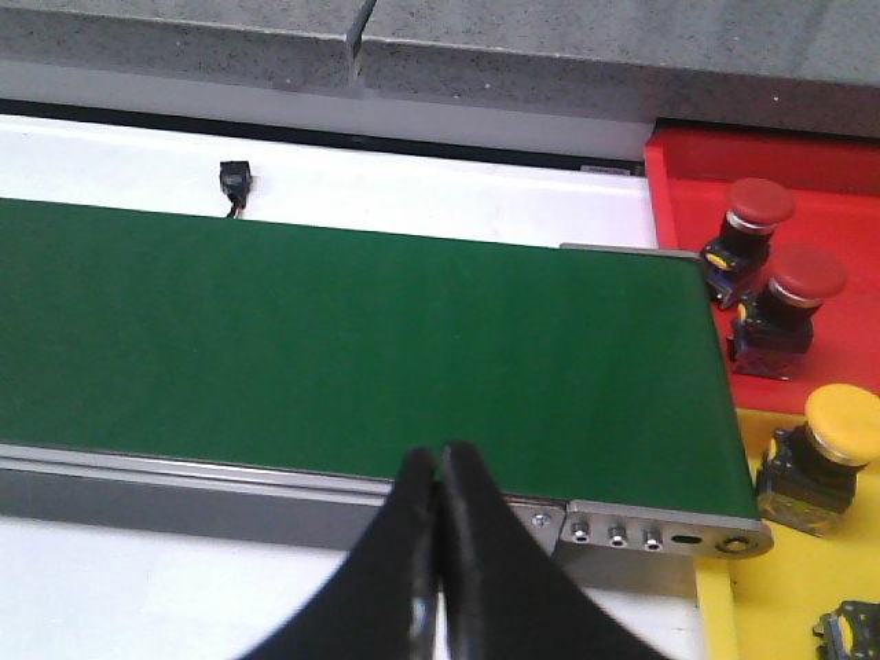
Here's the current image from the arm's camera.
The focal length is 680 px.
**Which is nearer to us in this shot, the red tray located at <832, 175> or the yellow tray located at <762, 604>? Answer in a sentence.**
The yellow tray sits closer.

**The yellow dome-capped push button located at <842, 411> — depth in m? Tell me briefly.**
Approximately 0.292 m.

**Estimate how far from the lens the green conveyor belt is. I need it in m. Answer in a sentence.**
It's about 0.319 m away.

**Taking depth into account, what's the distance between the yellow dome-capped push button located at <842, 411> and the green conveyor belt located at <217, 340> in m? Answer in a sentence.**
My estimate is 0.279 m.

**What does the red dome-capped push button located at <762, 202> measure across in m? Answer in a sentence.**
That'd be about 0.035 m.

